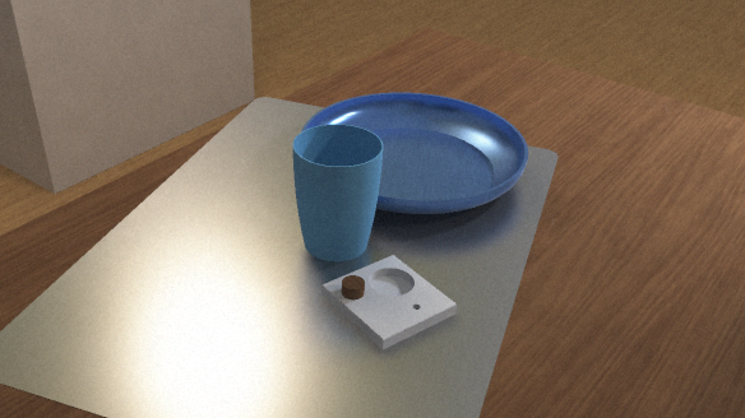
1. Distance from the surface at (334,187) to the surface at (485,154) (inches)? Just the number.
11.1
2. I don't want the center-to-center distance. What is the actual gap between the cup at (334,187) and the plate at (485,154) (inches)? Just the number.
0.4
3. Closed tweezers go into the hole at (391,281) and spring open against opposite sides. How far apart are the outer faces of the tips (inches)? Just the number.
1.5
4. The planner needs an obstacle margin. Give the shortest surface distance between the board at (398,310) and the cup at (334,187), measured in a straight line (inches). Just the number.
1.0
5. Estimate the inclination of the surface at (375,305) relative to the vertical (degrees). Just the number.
90
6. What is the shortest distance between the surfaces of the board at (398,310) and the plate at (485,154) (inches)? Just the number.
2.4
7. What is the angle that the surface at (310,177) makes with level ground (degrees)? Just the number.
88
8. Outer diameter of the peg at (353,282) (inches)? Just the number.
0.8
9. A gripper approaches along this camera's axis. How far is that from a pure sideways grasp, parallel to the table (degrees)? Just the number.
33
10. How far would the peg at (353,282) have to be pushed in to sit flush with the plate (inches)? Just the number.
0.4
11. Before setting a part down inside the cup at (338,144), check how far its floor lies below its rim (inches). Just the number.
3.9
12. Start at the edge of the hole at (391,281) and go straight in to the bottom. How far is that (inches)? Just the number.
0.3
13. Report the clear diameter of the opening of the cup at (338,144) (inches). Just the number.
3.0
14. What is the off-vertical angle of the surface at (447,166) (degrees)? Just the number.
90
